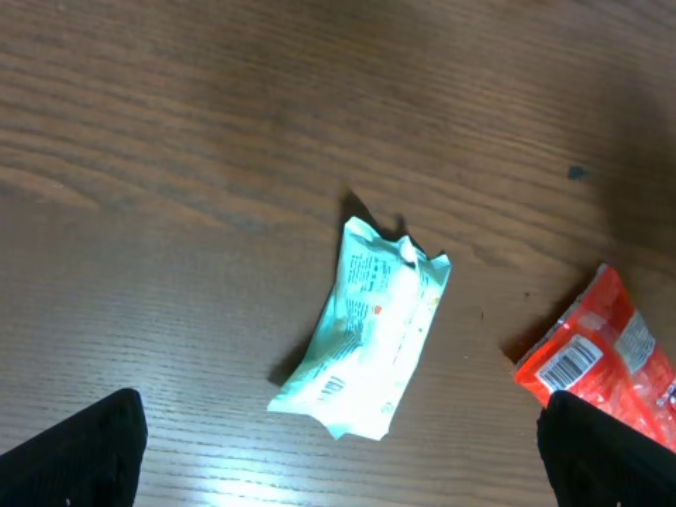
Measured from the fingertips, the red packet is 0.280 m away.
